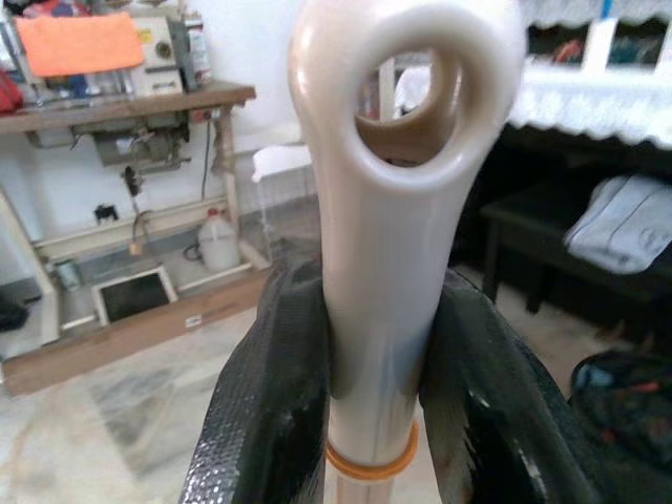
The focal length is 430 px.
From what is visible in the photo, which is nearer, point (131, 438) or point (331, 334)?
point (331, 334)

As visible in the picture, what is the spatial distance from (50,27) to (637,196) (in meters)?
1.41

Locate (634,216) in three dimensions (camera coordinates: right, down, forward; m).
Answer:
(0.562, -0.064, 0.822)

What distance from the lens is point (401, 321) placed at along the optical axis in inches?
2.80

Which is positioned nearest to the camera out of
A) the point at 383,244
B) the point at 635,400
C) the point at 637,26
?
the point at 383,244

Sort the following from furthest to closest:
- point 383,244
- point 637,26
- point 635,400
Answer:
point 637,26
point 635,400
point 383,244

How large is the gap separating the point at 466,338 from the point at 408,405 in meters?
0.03

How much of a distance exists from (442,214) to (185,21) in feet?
5.17

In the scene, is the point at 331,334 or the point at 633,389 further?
the point at 633,389

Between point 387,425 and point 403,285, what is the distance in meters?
0.04

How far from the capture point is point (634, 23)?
100.8 centimetres

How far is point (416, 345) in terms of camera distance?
0.08m

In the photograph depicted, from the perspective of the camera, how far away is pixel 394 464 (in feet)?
0.33

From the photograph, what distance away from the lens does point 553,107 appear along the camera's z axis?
92.0cm

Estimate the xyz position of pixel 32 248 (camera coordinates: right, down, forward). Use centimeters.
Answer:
(-100.8, -0.6, 139.1)

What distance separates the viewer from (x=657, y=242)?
0.79 meters

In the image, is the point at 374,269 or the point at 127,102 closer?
the point at 374,269

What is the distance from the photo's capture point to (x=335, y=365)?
81 millimetres

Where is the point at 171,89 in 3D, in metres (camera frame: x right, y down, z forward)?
(-0.511, -0.483, 1.289)

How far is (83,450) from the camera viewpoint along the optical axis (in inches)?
39.52

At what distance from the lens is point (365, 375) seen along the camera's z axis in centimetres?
7.9

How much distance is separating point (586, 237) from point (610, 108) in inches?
10.15

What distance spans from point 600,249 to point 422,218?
0.90m
